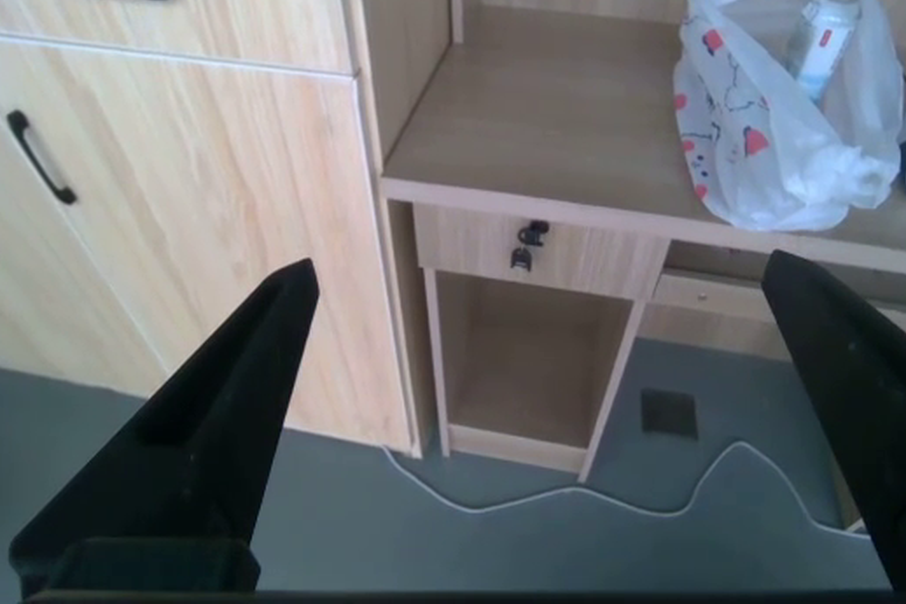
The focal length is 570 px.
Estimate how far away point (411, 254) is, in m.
0.705
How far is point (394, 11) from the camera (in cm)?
53.0
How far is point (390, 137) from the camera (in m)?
0.591
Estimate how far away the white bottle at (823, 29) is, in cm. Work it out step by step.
Actual size ≈ 4.7 cm
Edge pixels: (799, 18), (846, 40)
Apparent size = √((846 − 799)² + (40 − 18)²) = 52 px
Distance from the camera = focal length × actual size / apparent size = 570 × 4.7 / 52 = 51.5 cm
